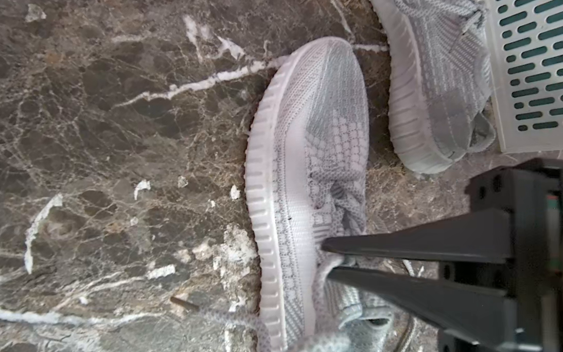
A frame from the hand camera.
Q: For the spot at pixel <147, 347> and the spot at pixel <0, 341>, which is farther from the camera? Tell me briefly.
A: The spot at pixel <147, 347>, by depth.
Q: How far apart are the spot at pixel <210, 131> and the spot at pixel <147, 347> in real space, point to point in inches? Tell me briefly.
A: Roughly 5.3 in.
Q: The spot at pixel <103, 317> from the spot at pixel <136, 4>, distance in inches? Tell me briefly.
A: roughly 6.9 in
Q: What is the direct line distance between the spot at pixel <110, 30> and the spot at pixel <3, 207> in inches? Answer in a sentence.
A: I get 4.2 in.
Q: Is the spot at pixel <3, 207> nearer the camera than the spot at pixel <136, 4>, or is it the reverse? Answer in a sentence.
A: The spot at pixel <3, 207> is closer to the camera.
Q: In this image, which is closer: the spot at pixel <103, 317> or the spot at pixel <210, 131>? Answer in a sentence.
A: It looks like the spot at pixel <103, 317> is nearer.
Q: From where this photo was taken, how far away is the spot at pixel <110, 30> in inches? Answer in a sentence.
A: The depth is 8.0 in.
